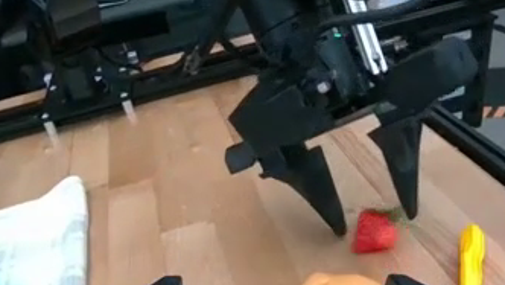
Does the strawberry at (373,229) measure wider than 0.01 meters? Format: JSON
=> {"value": true}
Which way does the strawberry at (373,229) need to move, left or right, to be horizontally centred in the photo? Format: JSON
=> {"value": "left"}
